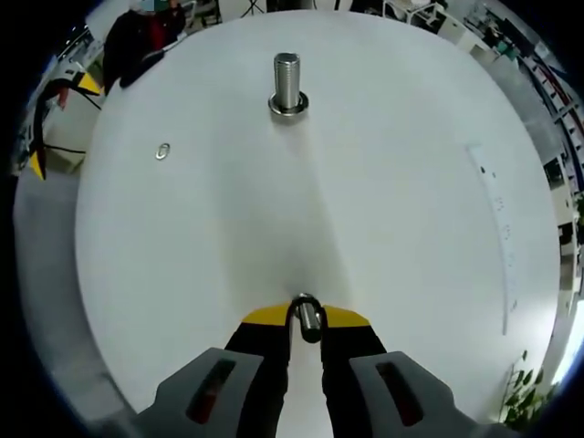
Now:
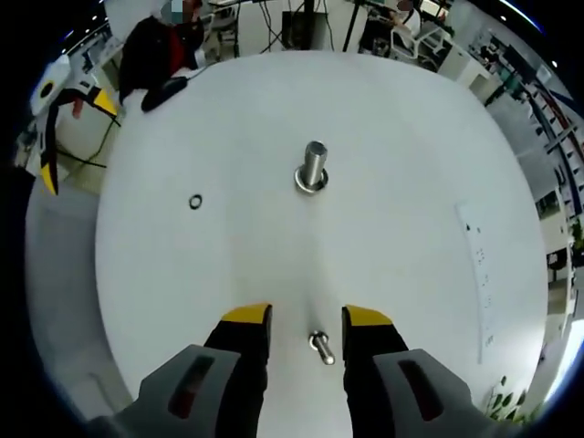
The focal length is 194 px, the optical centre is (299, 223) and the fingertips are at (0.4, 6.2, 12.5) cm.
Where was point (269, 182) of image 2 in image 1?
[243, 116]
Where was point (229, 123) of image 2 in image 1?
[205, 74]
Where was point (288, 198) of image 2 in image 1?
[266, 130]
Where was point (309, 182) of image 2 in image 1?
[286, 104]
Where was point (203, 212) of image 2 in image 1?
[172, 159]
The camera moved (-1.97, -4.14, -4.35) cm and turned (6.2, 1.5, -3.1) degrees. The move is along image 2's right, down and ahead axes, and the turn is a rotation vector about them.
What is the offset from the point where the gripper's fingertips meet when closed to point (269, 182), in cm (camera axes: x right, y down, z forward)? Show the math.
Match in image 1: (243, 116)
Lens distortion: too large to triangulate
Depth ≈ 21.7 cm
Right of the camera ≈ -3.4 cm
Down from the camera ≈ -4.8 cm
Offset = (right, down, depth) - fingertips = (-3.4, -4.8, 21.7) - (0.4, 6.2, 12.5) = (-3.8, -11.0, 9.2) cm
Between the fingers? no
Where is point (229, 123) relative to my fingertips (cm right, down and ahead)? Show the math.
Match in image 1: (205, 74)
Lens distortion: too large to triangulate
Depth ≈ 24.0 cm
Right of the camera ≈ -10.0 cm
Down from the camera ≈ -14.4 cm
Offset = (right, down, depth) - fingertips = (-10.0, -14.4, 24.0) - (0.4, 6.2, 12.5) = (-10.4, -20.6, 11.5) cm
Between the fingers? no
